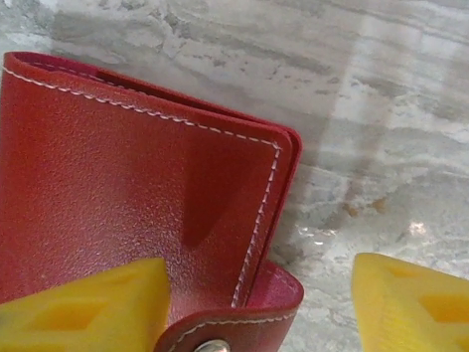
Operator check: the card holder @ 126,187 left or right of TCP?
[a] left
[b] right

[a]

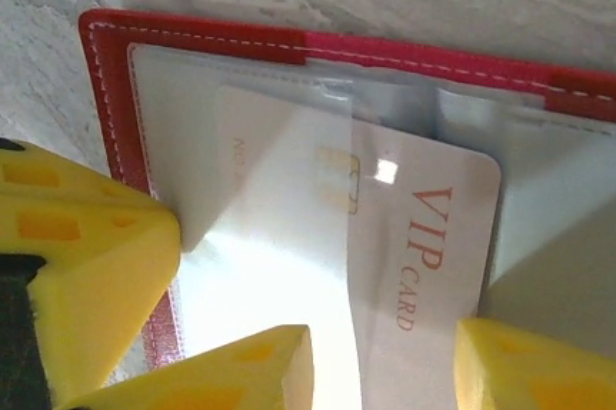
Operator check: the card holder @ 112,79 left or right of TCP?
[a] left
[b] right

[a]

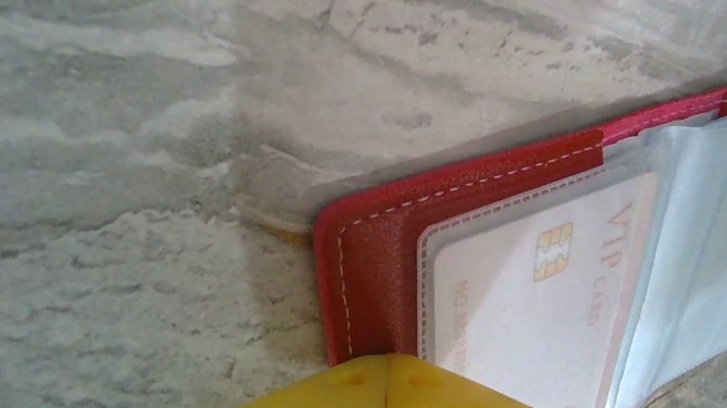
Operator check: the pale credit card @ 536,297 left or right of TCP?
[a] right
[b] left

[a]

